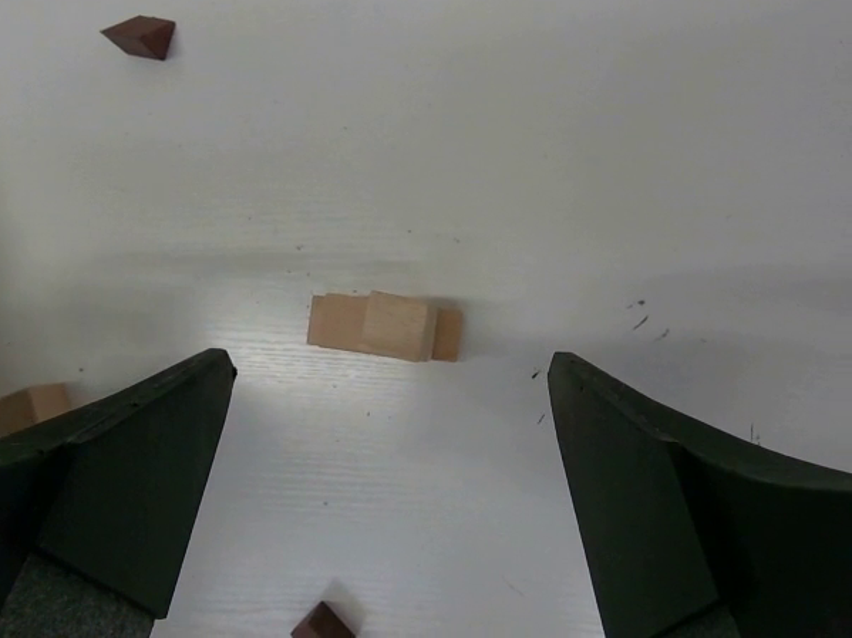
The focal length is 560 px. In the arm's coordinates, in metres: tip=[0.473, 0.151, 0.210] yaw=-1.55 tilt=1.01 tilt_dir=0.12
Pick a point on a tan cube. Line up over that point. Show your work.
Tan cube: pixel (29, 407)
Going straight down, the gripper lands at: (449, 365)
Error right in the image: about -0.255 m
Error up in the image: about -0.028 m
Image right, in the arm's axes = (cos(yaw), sin(yaw)) = (cos(-1.55), sin(-1.55)) = (0.021, -1.000)
Image up, in the arm's axes = (-sin(yaw), cos(yaw)) = (1.000, 0.021)
Move = error right * image right + error up * image up = -0.255 * (0.021, -1.000) + (-0.028) * (1.000, 0.021) = (-0.033, 0.254) m
Target = tip + move = (0.473, 0.151) + (-0.033, 0.254) = (0.440, 0.405) m
Distance to move = sqrt((-0.033)^2 + 0.254^2) = 0.256 m
Lined up before moving (within 0.02 m)? 0.256 >= 0.02, so no
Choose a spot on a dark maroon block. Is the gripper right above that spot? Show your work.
Dark maroon block: pixel (145, 37)
Going straight down, the gripper lands at: (449, 365)
Error right in the image: about -0.196 m
Error up in the image: about 0.210 m
Image right, in the arm's axes = (cos(yaw), sin(yaw)) = (cos(-1.55), sin(-1.55)) = (0.021, -1.000)
Image up, in the arm's axes = (-sin(yaw), cos(yaw)) = (1.000, 0.021)
Move = error right * image right + error up * image up = -0.196 * (0.021, -1.000) + 0.210 * (1.000, 0.021) = (0.206, 0.200) m
Target = tip + move = (0.473, 0.151) + (0.206, 0.200) = (0.679, 0.351) m
Distance to move = sqrt(0.206^2 + 0.200^2) = 0.287 m
Lined up (within 0.02 m)? 0.287 >= 0.02, so no
